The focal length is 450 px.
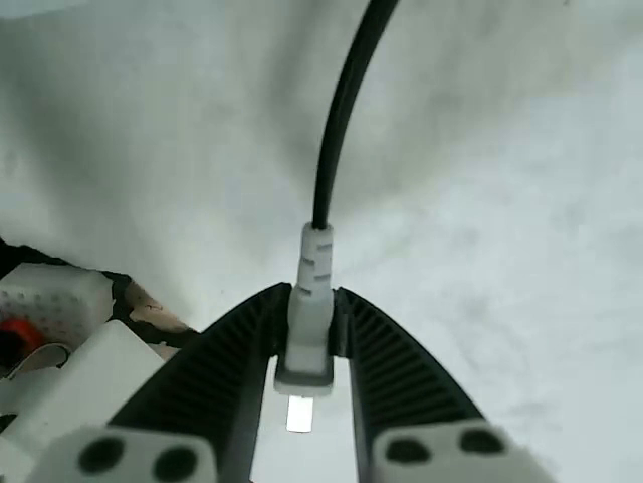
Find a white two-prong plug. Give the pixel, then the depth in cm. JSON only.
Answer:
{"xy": [306, 347], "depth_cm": 12.3}

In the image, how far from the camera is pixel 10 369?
0.220m

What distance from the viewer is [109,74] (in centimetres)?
13.5

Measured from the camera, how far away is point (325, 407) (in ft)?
0.677

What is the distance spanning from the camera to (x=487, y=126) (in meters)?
0.112

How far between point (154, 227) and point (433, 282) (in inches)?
4.03

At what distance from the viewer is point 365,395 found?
0.300 feet

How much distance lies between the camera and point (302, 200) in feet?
0.464

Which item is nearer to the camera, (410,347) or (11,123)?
(410,347)

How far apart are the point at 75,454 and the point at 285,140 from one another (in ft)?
0.297

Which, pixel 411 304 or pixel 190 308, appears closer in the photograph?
pixel 411 304

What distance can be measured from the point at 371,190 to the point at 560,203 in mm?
50

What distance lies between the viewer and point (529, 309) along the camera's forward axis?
0.140 meters

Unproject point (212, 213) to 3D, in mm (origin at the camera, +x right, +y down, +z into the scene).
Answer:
(-41, -10, 156)

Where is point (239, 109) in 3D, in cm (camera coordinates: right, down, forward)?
(-2.6, -3.8, 12.9)

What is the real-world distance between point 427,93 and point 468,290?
64 millimetres

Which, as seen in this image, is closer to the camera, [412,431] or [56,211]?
[412,431]

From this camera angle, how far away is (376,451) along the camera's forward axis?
0.074 m
